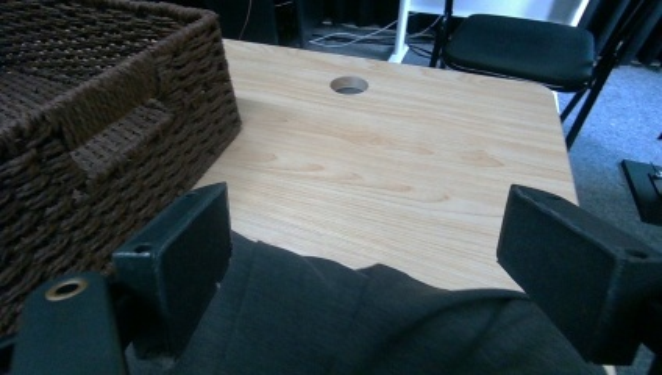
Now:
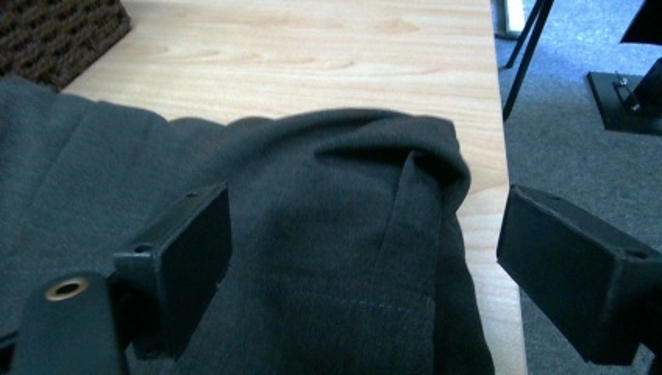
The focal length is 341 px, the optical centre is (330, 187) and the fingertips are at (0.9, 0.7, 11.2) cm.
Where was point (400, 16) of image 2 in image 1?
[483, 148]
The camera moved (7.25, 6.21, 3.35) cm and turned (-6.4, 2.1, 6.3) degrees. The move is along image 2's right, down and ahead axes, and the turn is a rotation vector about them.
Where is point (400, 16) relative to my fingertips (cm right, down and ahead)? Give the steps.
Match in image 1: (483, 148)
Lens distortion: small
Corrected for the turn = (483, 148) rotated by (6.4, -2.1, -6.3) degrees = (464, 94)
Shift in y = 94 - 16 = 78 px
Pixels from centre = 94 - 187 = -93 px
Depth = (focal length * move down - pixels from centre * move ahead) / shift = (341 * 6.21 - (-93) * 3.35) / 78 = (2117.61 - (-311.55)) / 78 = 2429.16 / 78 = 31.1 cm
Right of the camera: about 6.5 cm
Down from the camera: about -15.7 cm
From the fingertips = (right, down, depth) - fingertips = (6.5, -15.7, 31.1) - (0.9, 0.7, 11.2) = (5.6, -16.4, 19.9) cm
Would closing now pinch that exact spot? no
